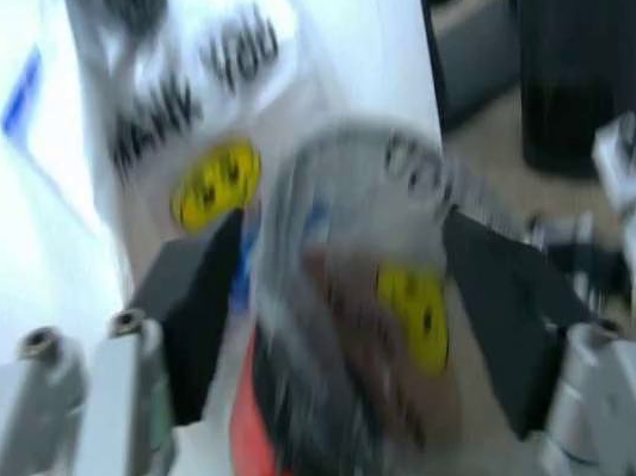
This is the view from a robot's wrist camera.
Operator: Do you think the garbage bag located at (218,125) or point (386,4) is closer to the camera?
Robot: I'd say the garbage bag located at (218,125).
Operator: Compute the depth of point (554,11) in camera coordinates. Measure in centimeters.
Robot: About 67.3 centimeters.
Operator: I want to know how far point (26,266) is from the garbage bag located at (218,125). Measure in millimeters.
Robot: It comes to 214 millimeters.
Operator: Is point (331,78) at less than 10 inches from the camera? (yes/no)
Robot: No.
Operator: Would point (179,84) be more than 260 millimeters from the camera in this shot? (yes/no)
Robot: Yes.
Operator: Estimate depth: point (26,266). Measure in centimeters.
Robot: I'd say 36.6 centimeters.
